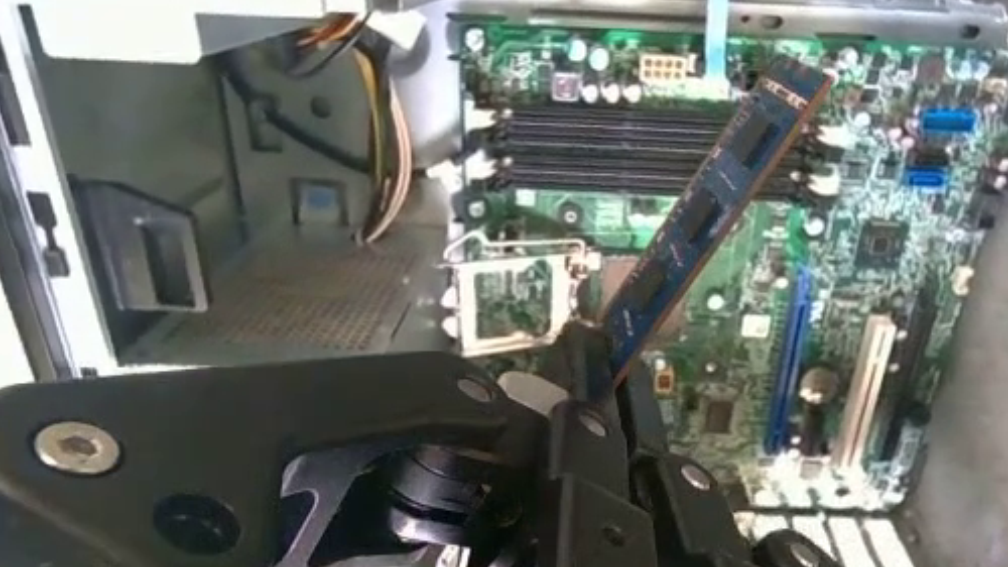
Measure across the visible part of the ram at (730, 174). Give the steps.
Real size ≈ 5.9 cm
Endpoints: (611, 355), (804, 64)
Size in pixels = √((804 - 611)² + (355 - 64)²) = 349 px
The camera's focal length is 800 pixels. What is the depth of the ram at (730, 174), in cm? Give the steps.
Depth = focal length × real size / size in pixels = 800 × 5.9 / 349 = 13.5 cm
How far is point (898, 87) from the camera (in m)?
0.340
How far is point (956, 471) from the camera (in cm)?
39.7
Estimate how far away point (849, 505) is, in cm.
45.2
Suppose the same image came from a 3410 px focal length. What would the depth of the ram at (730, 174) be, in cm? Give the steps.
Depth = focal length × real size / size in pixels = 3410 × 5.9 / 349 = 57.6 cm
